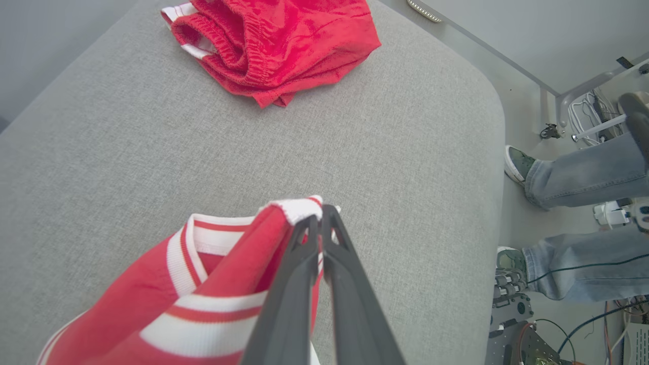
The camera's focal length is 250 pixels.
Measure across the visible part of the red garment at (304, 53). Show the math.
Physical span ≈ 17.0 cm
Opposite edges: (191, 53), (369, 53)
Span in the image = 369 - 191 = 178 px
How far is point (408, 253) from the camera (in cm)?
23.5
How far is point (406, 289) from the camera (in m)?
0.224
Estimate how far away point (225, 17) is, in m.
0.217
